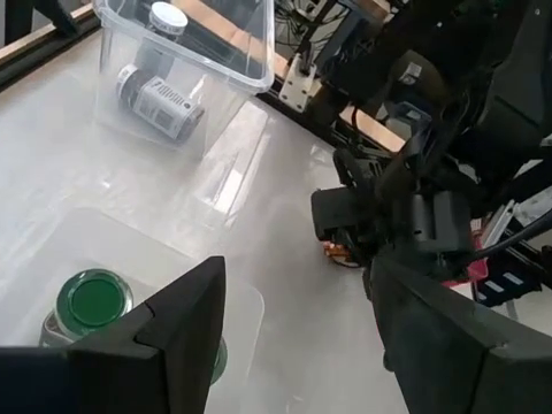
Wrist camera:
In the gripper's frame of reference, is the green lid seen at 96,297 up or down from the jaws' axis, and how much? down: 7.6 centimeters
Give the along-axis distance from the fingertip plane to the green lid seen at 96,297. 10.5 centimeters
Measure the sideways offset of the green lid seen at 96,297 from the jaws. left: 11.9 centimeters
